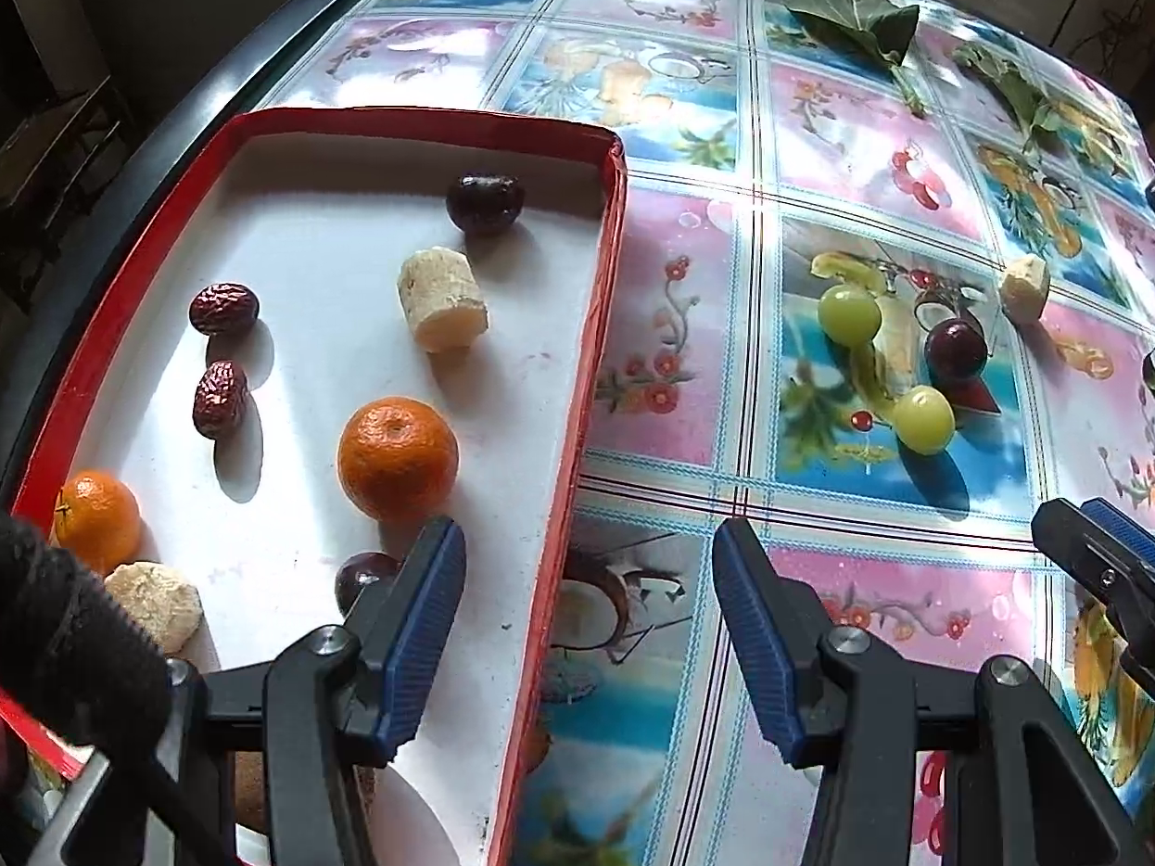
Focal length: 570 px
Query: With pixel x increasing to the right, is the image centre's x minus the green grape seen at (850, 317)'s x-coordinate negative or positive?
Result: negative
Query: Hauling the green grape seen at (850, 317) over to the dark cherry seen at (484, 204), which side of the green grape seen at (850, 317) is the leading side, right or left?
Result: left
